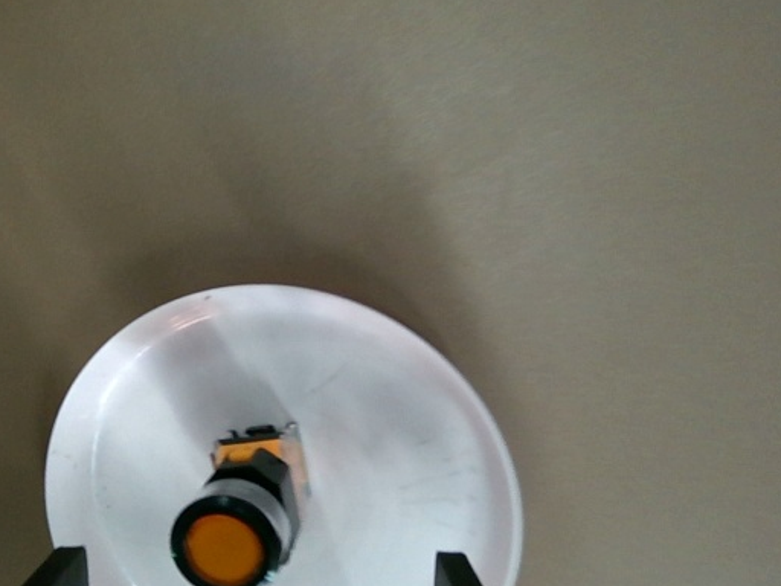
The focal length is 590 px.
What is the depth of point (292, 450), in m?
0.231
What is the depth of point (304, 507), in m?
0.241
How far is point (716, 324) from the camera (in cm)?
20.5
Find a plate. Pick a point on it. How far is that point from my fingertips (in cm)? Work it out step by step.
Where the fingertips would meet: at (267, 565), depth ~ 16.4 cm
Plate: at (412, 476), depth ~ 23.2 cm
Ahead = object depth - fingertip depth = 23.2 - 16.4 = 6.8 cm
Right of the fingertips ~ 5.3 cm
Down from the fingertips ~ -1.0 cm
Distance = sqrt(ahead**2 + right**2 + down**2) = sqrt(6.8**2 + 5.3**2 + (-1.0)**2) = 8.7 cm
